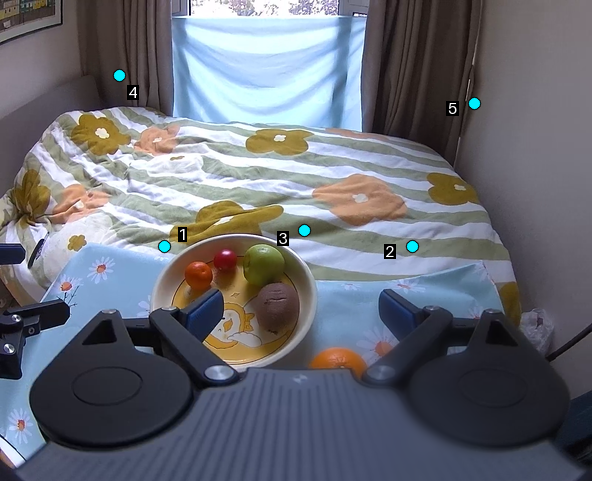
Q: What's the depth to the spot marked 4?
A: 117.3 centimetres
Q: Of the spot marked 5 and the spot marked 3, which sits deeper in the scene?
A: the spot marked 5
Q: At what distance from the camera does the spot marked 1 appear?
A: 63.8 centimetres
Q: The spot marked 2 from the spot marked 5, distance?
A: 92.0 centimetres
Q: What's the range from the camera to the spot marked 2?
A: 67.2 centimetres
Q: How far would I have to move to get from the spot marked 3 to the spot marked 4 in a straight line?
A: 146.5 centimetres
